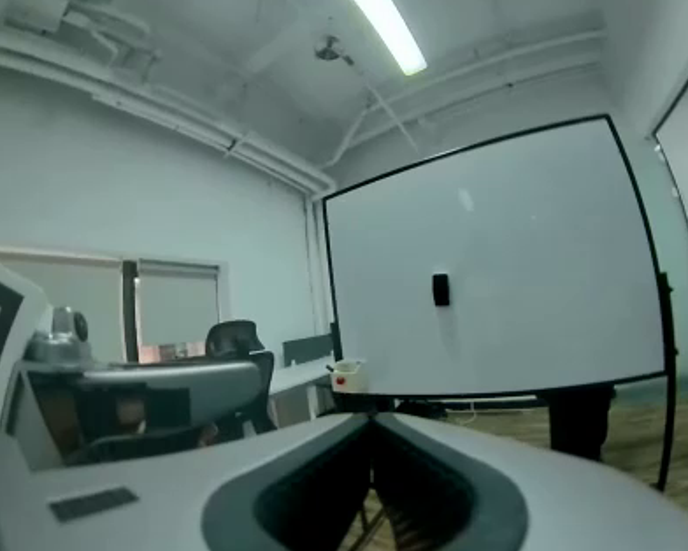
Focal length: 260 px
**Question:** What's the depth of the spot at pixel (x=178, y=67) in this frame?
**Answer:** 6.1 ft

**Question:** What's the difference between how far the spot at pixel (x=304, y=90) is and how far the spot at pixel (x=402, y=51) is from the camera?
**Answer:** 3.2 ft

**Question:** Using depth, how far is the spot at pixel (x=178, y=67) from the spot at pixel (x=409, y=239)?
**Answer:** 8.8 ft

